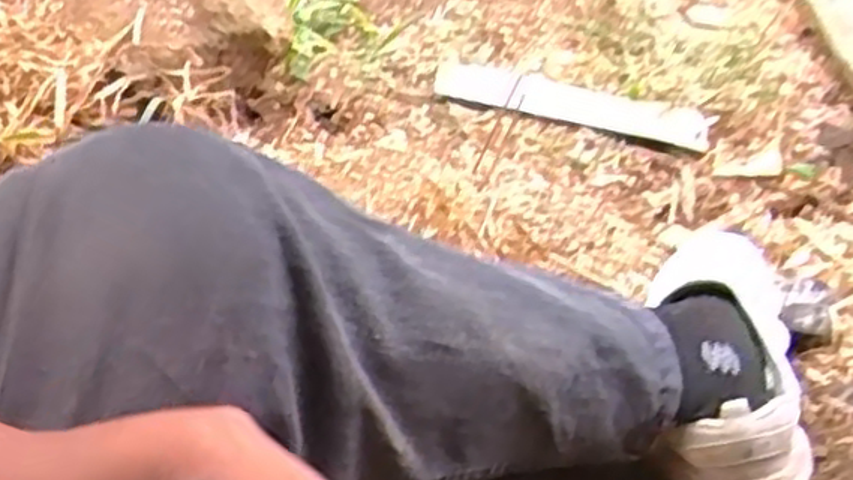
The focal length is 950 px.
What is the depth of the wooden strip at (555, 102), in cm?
122.3
